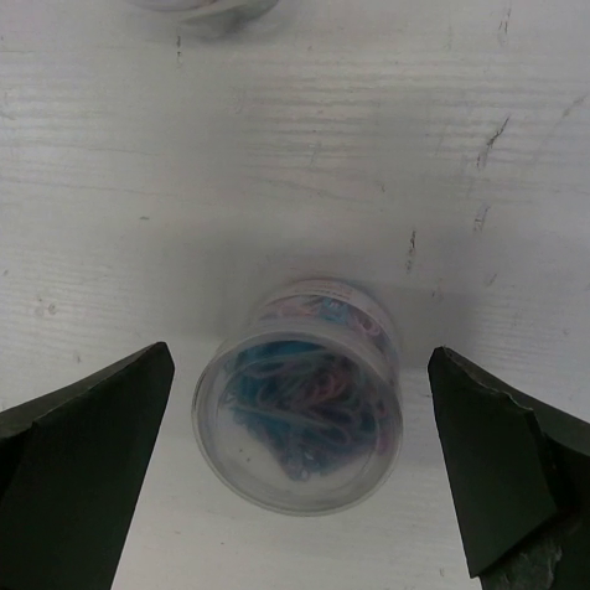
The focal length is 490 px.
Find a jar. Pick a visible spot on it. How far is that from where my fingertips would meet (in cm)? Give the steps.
Where the fingertips would meet: pixel (299, 359), depth ≈ 14.9 cm
Jar: pixel (298, 423), depth ≈ 13.8 cm
Forward = object depth - fingertip depth = 13.8 - 14.9 = -1.1 cm
Right of the fingertips ≈ 0.0 cm
Down from the fingertips ≈ 1.7 cm
Total distance = sqrt(forward^2 + right^2 + down^2) = sqrt((-1.1)^2 + 0.0^2 + 1.7^2) = 2.0 cm
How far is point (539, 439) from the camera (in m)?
0.08
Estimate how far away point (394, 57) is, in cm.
15.2
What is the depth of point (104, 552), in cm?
10.7
